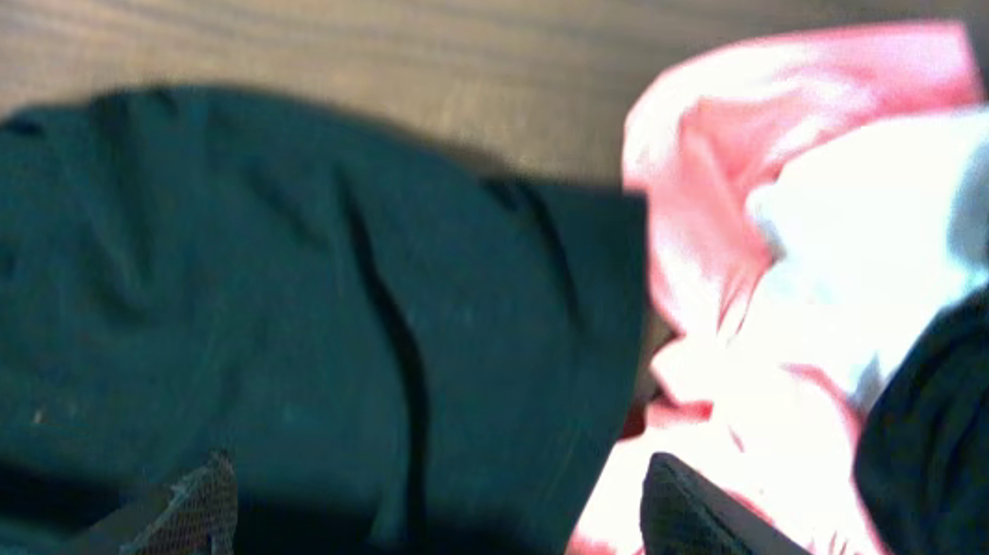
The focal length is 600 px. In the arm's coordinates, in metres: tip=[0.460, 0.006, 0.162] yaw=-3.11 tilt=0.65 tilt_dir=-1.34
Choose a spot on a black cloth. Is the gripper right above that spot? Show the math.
Black cloth: pixel (947, 468)
Where the gripper would land: (497, 440)
Gap right in the picture ≈ 0.141 m
Gap up in the picture ≈ -0.004 m
Picture right, in the arm's axes = (cos(yaw), sin(yaw)) = (cos(-3.11), sin(-3.11)) = (-1.000, -0.032)
Picture up, in the arm's axes = (-sin(yaw), cos(yaw)) = (0.032, -1.000)
Move = gap right × picture right + gap up × picture up = 0.141 × (-1.000, -0.032) + (-0.004) × (0.032, -1.000) = (-0.141, -0.001) m
Goal = tip + move = (0.460, 0.006) + (-0.141, -0.001) = (0.319, 0.005) m
Length of the move = √((-0.141)² + (-0.001)²) = 0.141 m
Lined up (within 0.02 m)? 0.141 ≥ 0.02, so no
